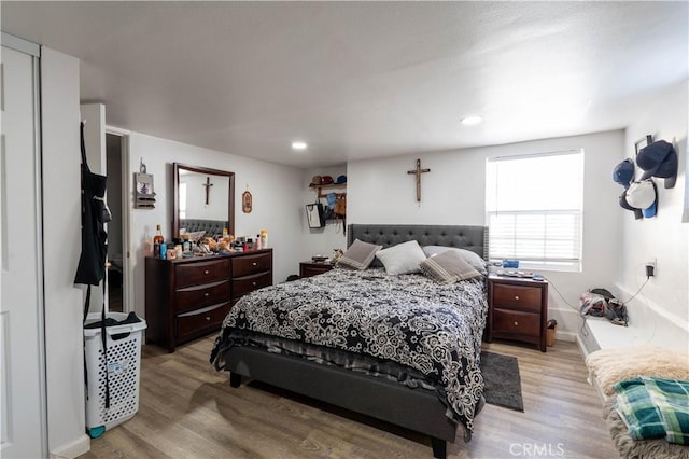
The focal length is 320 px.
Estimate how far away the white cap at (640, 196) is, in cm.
243.8
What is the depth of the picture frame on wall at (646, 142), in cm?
266.2
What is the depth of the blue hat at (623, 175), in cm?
285.0
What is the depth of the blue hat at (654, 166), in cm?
217.6
